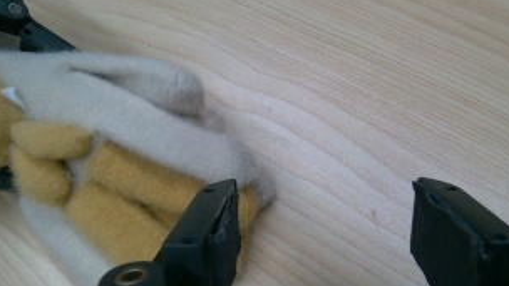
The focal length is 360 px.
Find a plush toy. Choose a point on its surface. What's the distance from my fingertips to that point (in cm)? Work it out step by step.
Where the fingertips would meet: pixel (324, 208), depth ≈ 11.2 cm
Plush toy: pixel (92, 119), depth ≈ 14.1 cm
Forward = object depth - fingertip depth = 14.1 - 11.2 = 2.9 cm
Right of the fingertips ≈ -8.8 cm
Down from the fingertips ≈ -3.3 cm
Distance = sqrt(forward^2 + right^2 + down^2) = sqrt(2.9^2 + (-8.8)^2 + (-3.3)^2) = 9.8 cm
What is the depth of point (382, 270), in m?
0.151
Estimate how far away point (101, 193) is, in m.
0.147
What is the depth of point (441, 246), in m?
0.084
